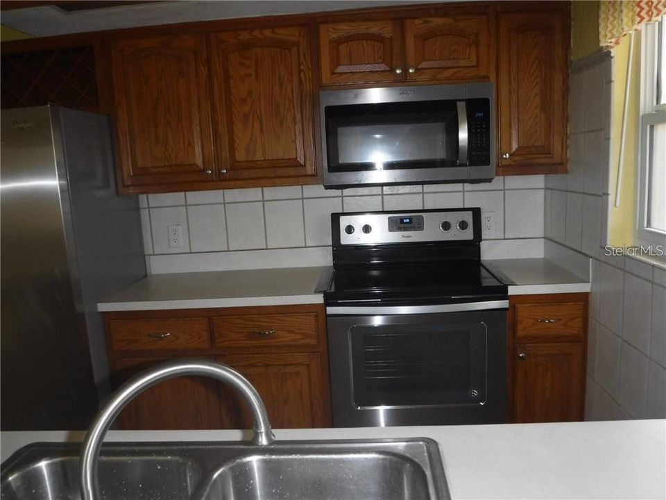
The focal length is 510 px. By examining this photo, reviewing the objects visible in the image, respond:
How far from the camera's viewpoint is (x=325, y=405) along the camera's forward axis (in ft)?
7.00

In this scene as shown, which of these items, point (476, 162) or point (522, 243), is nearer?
point (476, 162)

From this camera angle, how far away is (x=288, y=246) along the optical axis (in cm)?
260

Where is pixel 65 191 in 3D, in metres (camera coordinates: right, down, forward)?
(-1.03, -0.23, 1.98)

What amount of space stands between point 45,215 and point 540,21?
7.01ft

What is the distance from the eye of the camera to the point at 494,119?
2.15 m

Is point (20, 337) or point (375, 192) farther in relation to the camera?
point (375, 192)

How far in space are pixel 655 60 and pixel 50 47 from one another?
239 centimetres

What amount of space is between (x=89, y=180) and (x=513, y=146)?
5.90ft

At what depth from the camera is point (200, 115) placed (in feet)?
7.44

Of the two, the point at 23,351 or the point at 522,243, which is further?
the point at 522,243

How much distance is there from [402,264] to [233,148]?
0.97 metres

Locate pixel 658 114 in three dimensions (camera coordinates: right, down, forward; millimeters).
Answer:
(1036, -431, 1628)

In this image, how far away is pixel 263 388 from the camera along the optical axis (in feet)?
7.02

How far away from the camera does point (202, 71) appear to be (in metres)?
2.24

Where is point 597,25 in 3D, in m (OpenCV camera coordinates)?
(0.97, -0.82, 1.88)

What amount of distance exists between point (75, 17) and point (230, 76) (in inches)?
25.9

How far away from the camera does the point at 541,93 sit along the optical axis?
85.4 inches

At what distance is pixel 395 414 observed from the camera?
208cm

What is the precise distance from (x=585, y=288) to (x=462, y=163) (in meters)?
0.70

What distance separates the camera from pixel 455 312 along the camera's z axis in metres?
2.02
